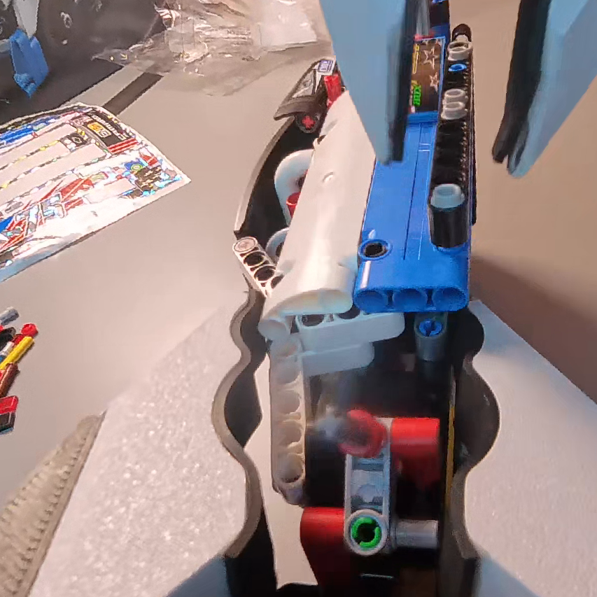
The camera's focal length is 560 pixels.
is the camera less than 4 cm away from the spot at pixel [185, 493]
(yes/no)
No

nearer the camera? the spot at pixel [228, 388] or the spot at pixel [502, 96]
spot at pixel [228, 388]

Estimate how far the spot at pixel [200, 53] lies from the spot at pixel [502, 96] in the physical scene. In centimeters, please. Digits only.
28.7

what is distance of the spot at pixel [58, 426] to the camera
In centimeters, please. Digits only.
26.9

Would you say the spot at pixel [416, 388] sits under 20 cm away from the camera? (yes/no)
Yes

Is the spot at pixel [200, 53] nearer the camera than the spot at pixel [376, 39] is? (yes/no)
No

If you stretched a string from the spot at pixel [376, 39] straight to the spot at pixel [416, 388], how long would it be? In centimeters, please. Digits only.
6.8

